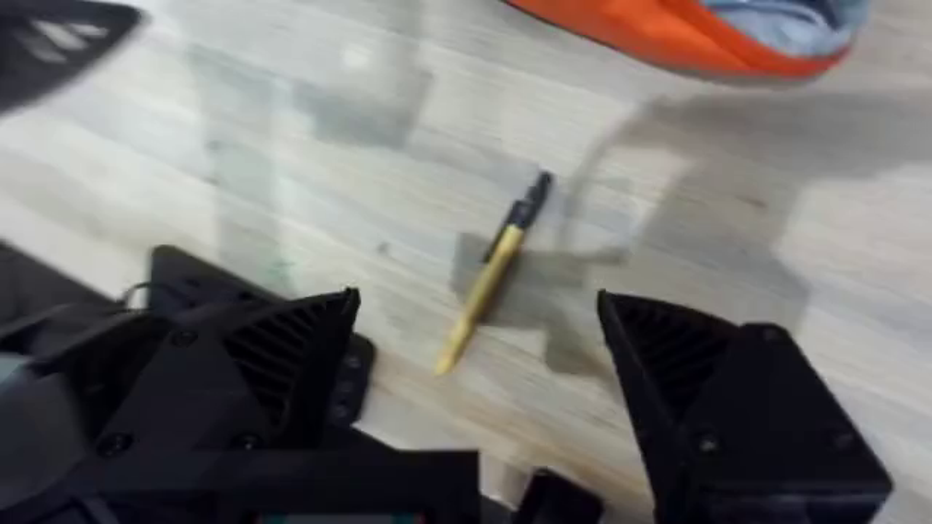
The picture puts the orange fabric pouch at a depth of 7.8 in.
